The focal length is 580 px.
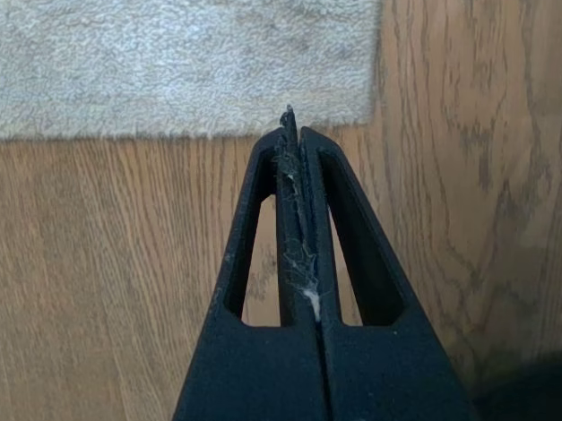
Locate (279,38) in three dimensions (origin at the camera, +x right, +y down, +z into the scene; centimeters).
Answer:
(-0.2, -11.7, 38.9)

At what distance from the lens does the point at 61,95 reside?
413 mm

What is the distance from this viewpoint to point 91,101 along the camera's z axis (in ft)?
1.355

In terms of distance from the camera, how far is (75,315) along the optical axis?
1.714 ft

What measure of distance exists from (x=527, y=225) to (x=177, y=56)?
1.026ft

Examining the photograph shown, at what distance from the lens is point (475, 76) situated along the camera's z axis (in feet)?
1.411

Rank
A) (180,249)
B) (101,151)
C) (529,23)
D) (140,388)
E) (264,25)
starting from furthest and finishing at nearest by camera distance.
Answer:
1. (140,388)
2. (180,249)
3. (101,151)
4. (529,23)
5. (264,25)

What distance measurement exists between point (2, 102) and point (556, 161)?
0.427 metres

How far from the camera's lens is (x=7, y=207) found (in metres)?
0.470

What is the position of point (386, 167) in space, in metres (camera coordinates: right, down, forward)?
(0.082, -0.034, 0.462)

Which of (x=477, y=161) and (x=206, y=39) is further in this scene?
(x=477, y=161)

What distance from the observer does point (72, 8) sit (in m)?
0.386

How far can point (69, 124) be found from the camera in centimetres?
42.3

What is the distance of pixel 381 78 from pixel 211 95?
0.126 meters

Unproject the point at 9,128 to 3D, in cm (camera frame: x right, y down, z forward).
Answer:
(-20.7, -6.2, 42.7)

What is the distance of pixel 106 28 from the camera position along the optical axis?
0.392 metres

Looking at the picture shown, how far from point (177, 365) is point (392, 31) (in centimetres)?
35.4

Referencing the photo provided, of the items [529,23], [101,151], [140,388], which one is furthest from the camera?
[140,388]

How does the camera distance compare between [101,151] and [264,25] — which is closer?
[264,25]

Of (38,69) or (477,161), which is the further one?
(477,161)

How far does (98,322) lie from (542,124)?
40.9cm

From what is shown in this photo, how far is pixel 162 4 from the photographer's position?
0.383 meters

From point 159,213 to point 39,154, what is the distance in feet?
0.346
